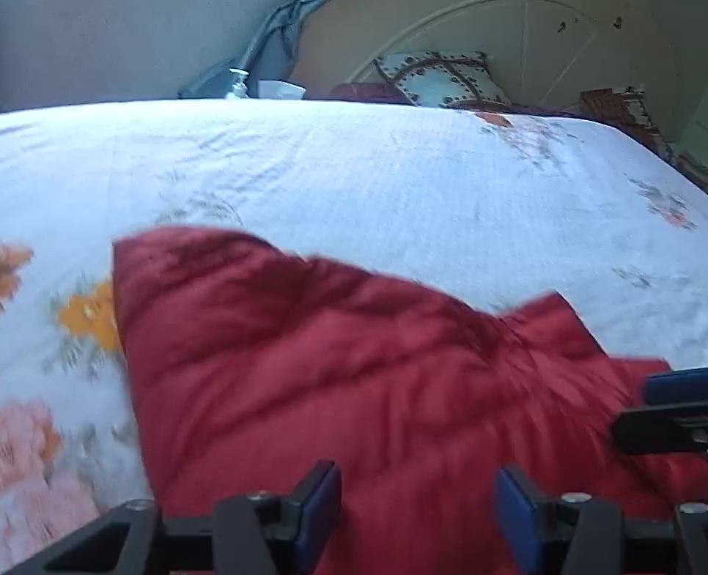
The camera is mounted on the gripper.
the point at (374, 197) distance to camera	18.6 inches
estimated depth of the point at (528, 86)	67.1 inches
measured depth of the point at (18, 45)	40.2 inches
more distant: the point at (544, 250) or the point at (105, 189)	the point at (544, 250)
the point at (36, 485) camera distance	7.7 inches
